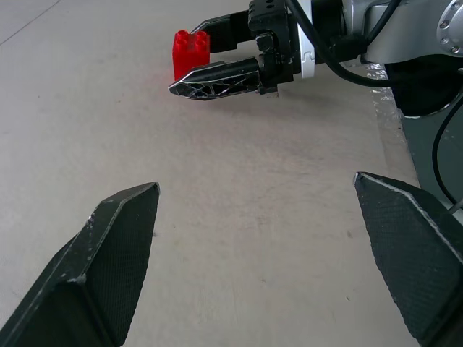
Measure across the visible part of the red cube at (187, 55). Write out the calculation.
Real size ~ 3.2 cm
Edge pixels: (171, 55), (209, 55)
Size in the image = 209 - 171 = 38 px
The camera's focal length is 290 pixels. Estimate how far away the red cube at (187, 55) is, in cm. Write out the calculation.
Depth = focal length * real size / size in the image = 290 * 3.2 / 38 = 24.4 cm
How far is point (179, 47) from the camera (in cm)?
23.7
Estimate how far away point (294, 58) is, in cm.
21.1
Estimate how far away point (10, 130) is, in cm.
21.3
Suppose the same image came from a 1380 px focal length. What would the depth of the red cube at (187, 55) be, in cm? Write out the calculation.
Depth = focal length * real size / size in the image = 1380 * 3.2 / 38 = 116.2 cm
